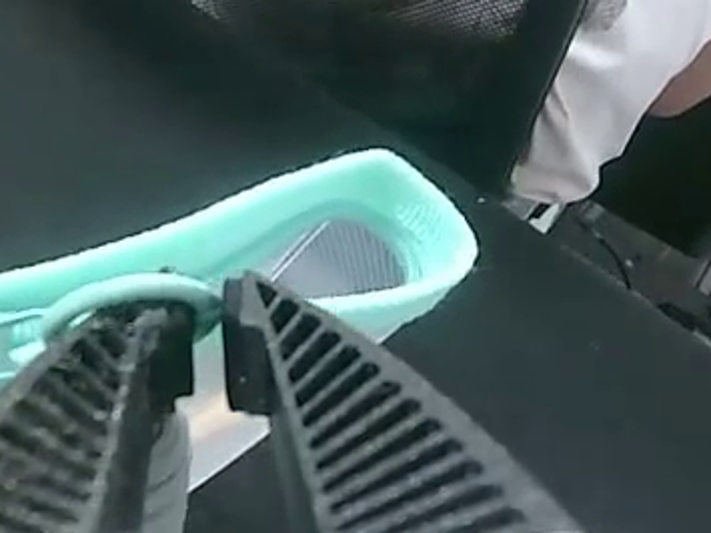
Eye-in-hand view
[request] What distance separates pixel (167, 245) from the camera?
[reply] 5.8 in
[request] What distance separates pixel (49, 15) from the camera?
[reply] 19.5 in
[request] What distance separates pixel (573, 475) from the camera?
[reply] 14.7 in
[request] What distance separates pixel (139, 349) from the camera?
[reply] 4.6 in
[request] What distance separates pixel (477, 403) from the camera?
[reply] 15.2 in
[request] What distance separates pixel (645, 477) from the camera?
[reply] 15.0 in
